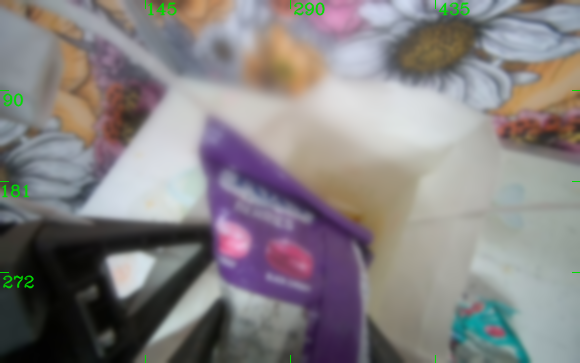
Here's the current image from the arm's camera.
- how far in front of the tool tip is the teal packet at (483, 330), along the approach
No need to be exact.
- 86 mm
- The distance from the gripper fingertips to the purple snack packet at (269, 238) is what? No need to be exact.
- 38 mm
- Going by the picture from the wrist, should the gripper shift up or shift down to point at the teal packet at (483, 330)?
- Down
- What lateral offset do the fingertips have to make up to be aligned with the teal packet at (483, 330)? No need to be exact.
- 246 mm to the right
